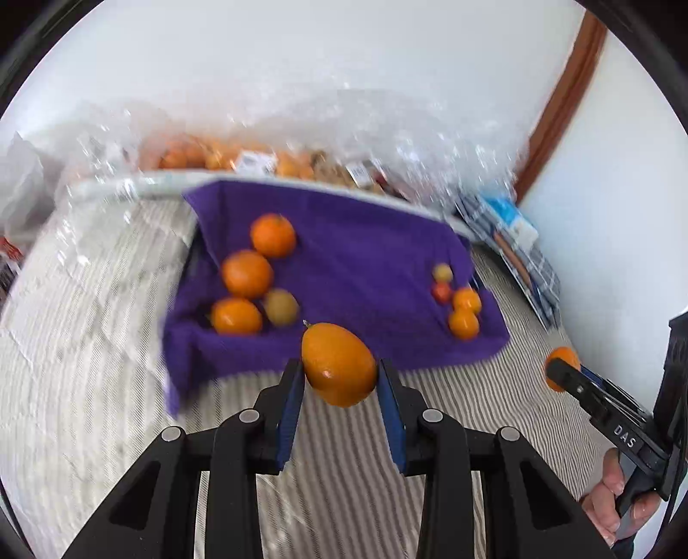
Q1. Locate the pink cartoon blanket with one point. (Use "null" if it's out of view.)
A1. null

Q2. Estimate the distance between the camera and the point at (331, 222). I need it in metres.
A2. 0.311 m

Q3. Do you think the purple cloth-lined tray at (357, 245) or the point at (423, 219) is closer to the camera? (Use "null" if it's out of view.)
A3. the purple cloth-lined tray at (357, 245)

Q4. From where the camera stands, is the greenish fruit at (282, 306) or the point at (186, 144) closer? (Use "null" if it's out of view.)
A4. the greenish fruit at (282, 306)

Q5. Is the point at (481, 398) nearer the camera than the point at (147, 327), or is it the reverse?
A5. the point at (147, 327)

